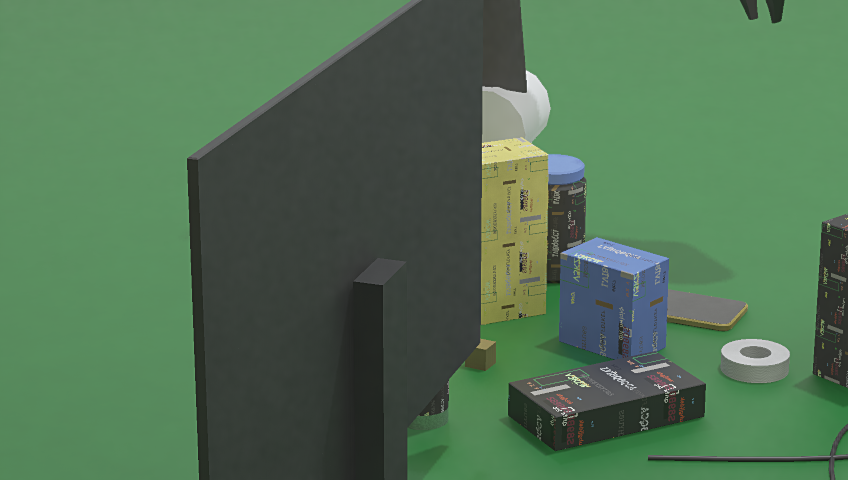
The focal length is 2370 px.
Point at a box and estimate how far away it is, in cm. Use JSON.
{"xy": [606, 400], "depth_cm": 225.0}
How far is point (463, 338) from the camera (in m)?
2.175
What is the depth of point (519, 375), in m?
2.395
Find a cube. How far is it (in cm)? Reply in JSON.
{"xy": [482, 356], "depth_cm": 240.1}
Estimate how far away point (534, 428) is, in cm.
225.7
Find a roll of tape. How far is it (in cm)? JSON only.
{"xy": [755, 361], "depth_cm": 237.9}
